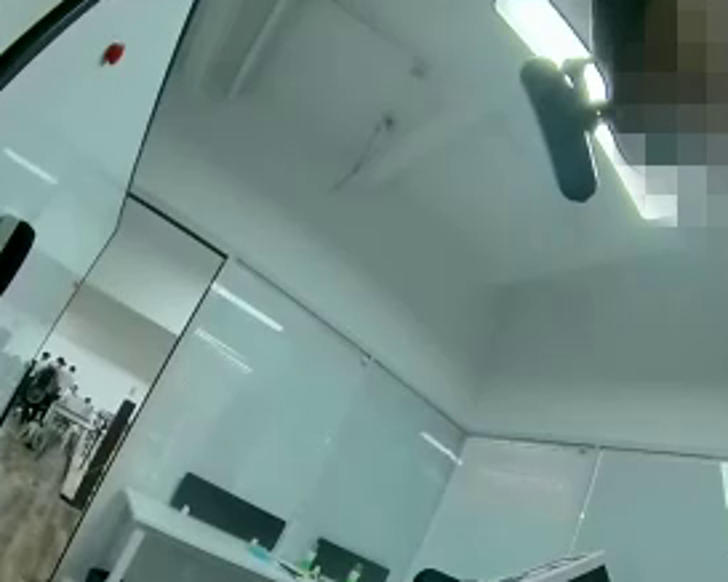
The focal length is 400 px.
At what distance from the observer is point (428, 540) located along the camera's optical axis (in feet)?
8.960

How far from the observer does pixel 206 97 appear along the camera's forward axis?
102.96 inches

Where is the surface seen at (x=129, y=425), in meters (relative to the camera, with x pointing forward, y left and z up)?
(1.848, 1.263, -0.706)

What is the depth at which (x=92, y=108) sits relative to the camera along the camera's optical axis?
0.463 m

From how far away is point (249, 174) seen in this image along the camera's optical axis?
2.635 m

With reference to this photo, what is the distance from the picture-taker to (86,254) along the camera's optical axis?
0.997 metres

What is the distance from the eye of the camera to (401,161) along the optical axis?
285.0 cm

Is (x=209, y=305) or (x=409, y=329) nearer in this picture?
(x=209, y=305)

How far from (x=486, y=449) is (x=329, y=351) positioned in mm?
1453

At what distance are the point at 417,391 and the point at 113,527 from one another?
2246 mm

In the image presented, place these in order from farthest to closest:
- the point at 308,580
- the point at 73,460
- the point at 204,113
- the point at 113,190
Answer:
1. the point at 73,460
2. the point at 204,113
3. the point at 308,580
4. the point at 113,190

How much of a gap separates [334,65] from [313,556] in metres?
3.057

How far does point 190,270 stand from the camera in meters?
2.714

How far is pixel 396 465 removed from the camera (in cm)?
274.6

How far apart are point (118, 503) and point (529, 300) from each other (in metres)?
3.459

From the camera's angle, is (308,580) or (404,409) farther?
(404,409)

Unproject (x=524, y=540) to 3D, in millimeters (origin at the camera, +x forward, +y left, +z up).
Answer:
(2348, -1137, -1496)

